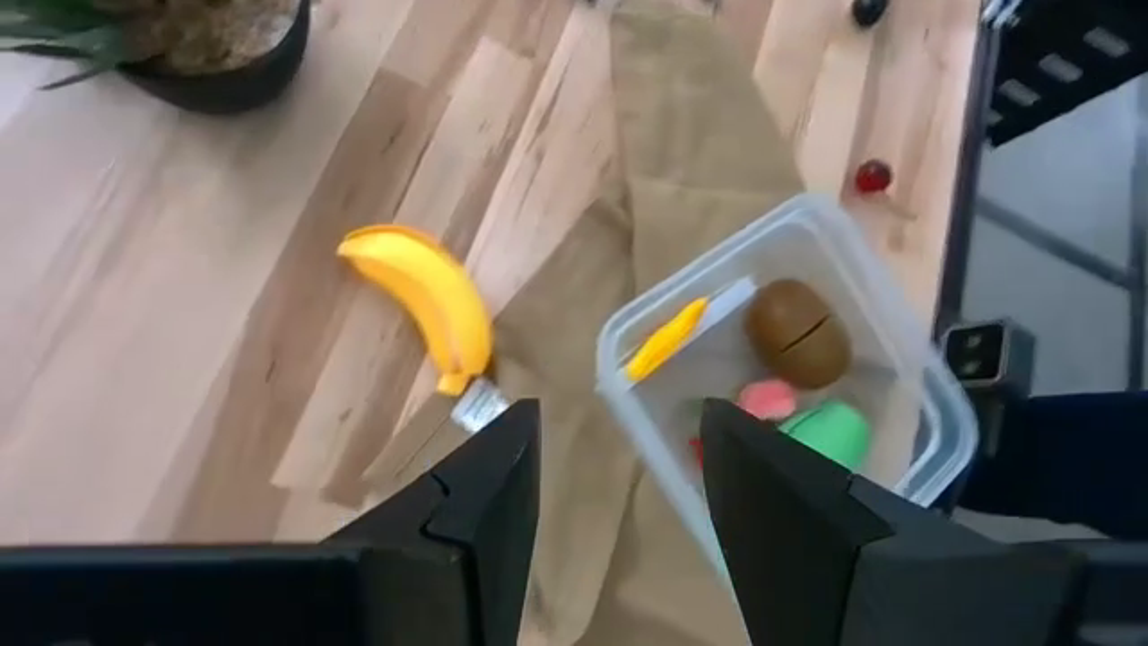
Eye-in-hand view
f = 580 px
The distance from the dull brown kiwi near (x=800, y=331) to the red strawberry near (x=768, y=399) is 1.7 in.
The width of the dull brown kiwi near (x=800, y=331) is 1.9 in.
